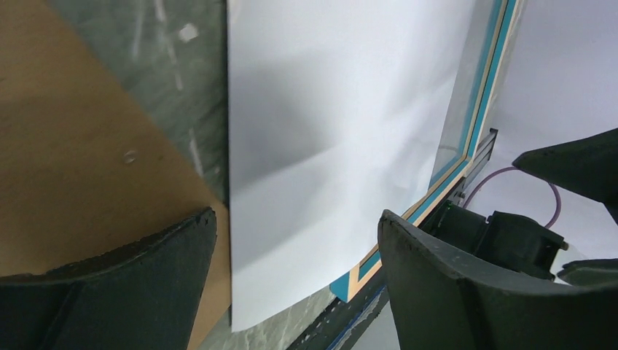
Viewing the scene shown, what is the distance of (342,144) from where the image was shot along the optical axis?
22.6cm

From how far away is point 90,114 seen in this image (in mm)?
101

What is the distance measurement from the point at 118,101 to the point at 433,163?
372 millimetres

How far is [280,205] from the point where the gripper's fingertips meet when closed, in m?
0.05

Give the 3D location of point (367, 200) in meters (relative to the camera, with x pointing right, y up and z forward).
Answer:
(0.055, -0.022, 0.290)

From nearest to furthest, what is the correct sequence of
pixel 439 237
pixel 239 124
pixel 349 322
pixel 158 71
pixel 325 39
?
1. pixel 158 71
2. pixel 239 124
3. pixel 325 39
4. pixel 349 322
5. pixel 439 237

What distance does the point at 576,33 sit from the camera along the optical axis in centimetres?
50.7

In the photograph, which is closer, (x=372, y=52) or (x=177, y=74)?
(x=177, y=74)

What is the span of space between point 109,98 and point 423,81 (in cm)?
26.6

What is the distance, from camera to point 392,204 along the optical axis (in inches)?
13.37

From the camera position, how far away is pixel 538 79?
1.858 feet

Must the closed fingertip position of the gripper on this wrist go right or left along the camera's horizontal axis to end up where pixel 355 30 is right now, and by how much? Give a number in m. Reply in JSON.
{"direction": "right", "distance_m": 0.035}

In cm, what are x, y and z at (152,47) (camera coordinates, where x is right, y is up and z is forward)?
(-5.5, 4.6, 11.1)

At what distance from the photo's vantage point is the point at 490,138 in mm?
648

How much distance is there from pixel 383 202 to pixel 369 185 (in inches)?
1.88

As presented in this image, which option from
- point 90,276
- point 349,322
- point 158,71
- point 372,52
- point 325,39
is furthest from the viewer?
point 349,322

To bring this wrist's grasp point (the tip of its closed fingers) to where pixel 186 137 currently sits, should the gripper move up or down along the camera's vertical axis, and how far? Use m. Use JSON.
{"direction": "up", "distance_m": 0.034}

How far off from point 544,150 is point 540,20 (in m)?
0.46

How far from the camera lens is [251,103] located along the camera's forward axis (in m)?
0.15

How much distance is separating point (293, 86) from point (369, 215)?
0.17 m

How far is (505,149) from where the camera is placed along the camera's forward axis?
0.66m

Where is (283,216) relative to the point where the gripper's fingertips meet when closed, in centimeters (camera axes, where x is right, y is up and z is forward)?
(-1.0, -0.8, 5.2)

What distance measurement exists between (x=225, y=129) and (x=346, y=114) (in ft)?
0.32

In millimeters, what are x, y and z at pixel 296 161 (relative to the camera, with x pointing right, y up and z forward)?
(-7, 10, 194)

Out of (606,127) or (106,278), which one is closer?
(106,278)

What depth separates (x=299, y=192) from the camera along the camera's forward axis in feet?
0.68

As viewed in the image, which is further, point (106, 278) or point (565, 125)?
point (565, 125)
